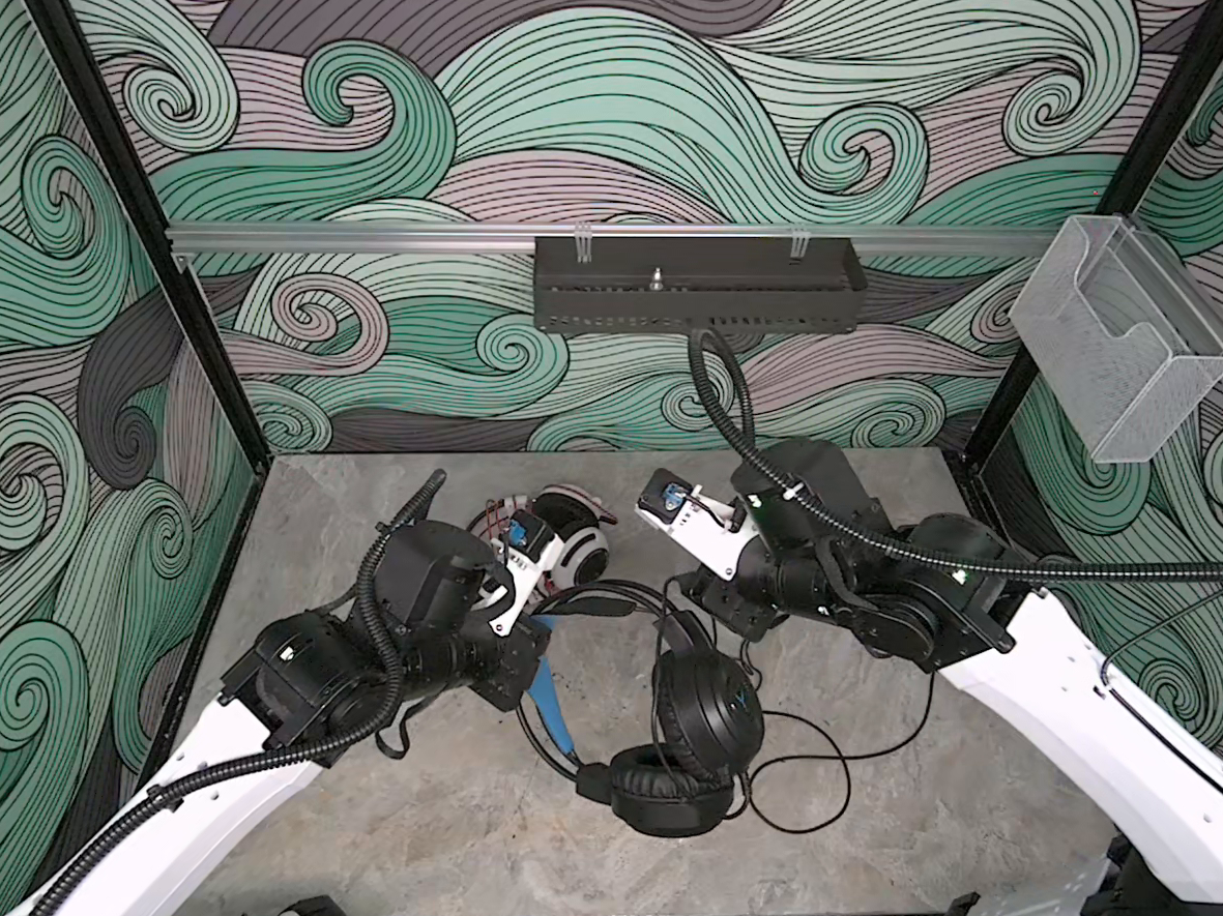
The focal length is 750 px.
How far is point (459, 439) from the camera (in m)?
1.260
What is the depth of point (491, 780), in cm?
89.1
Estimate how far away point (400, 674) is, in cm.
47.6
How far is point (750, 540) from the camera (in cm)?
57.2
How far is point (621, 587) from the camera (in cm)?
62.7
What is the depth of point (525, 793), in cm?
88.4
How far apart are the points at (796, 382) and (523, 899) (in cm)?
83.9
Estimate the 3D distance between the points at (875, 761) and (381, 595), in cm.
68.4
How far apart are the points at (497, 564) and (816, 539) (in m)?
0.208
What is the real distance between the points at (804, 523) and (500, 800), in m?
0.574
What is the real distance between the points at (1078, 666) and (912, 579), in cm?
10.1
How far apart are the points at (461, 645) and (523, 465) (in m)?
0.720
